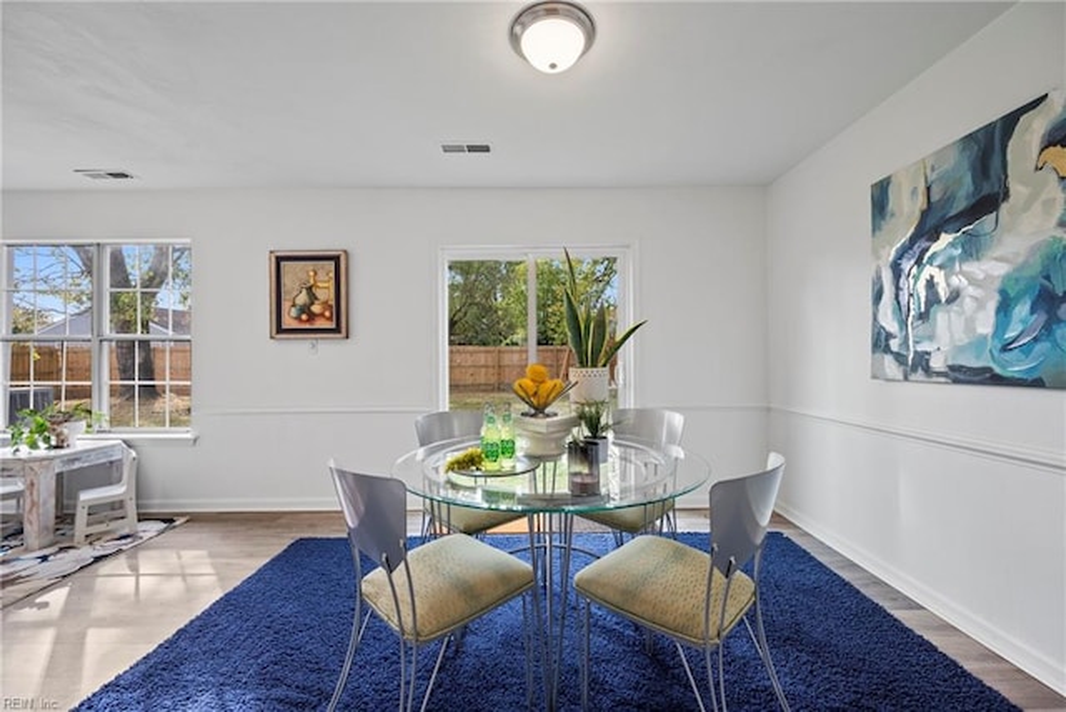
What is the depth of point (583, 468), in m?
1.67
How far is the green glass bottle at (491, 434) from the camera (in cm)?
179.9
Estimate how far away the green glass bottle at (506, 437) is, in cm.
183.7
